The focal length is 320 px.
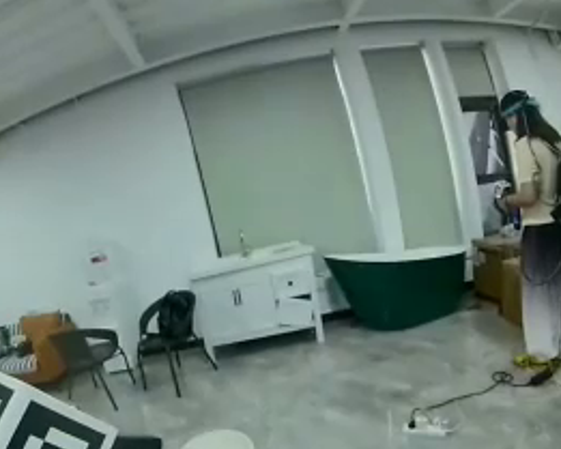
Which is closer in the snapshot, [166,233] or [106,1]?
[106,1]

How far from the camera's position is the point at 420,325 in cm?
264.2

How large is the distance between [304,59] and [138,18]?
1.60 meters

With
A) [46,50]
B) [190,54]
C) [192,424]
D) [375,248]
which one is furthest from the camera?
[375,248]

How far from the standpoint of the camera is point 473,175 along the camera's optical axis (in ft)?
11.29

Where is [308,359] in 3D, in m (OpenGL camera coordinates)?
(0.241, -0.996, -2.342)

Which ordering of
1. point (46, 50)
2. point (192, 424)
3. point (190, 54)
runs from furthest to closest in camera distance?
point (190, 54)
point (46, 50)
point (192, 424)

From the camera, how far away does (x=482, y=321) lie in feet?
8.09

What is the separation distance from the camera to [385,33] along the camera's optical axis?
3.32 metres

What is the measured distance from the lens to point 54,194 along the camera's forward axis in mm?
2739

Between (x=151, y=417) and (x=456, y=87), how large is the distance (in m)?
4.34

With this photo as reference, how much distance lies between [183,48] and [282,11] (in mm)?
948

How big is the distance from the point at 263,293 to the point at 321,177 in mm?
1330

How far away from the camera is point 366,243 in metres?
3.32

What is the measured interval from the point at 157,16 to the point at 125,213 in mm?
1750

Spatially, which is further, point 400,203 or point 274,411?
point 400,203

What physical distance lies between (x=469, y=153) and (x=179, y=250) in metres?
3.12

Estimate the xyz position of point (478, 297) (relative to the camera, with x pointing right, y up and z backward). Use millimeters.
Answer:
(1911, -610, -3001)

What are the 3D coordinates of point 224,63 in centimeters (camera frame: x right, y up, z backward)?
(-46.8, 155.3, -305.5)

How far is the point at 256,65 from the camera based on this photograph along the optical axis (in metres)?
3.12

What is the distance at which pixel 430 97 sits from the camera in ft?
11.35

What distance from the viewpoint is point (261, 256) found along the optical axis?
8.842 feet

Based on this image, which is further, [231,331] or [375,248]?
[375,248]
